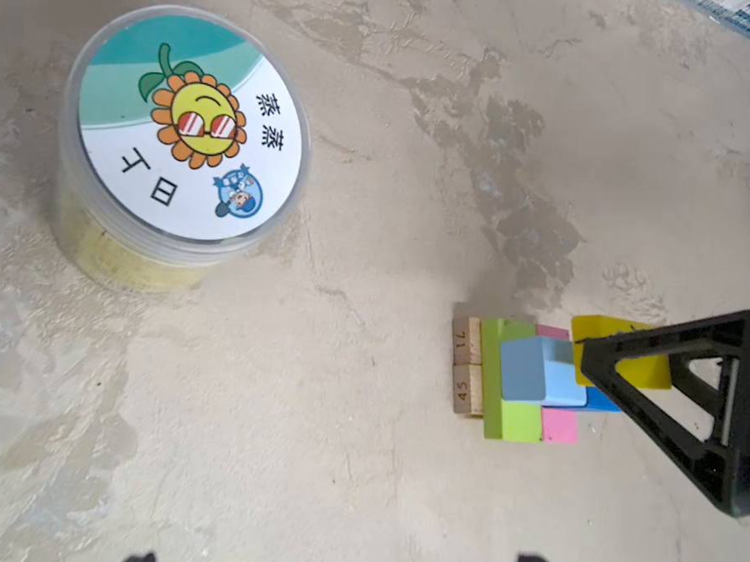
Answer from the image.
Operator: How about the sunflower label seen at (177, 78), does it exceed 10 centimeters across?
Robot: Nope
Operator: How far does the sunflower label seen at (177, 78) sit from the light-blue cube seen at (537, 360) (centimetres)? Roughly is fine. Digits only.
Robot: 21
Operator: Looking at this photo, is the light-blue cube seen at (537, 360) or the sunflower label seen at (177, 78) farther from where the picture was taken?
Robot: light-blue cube
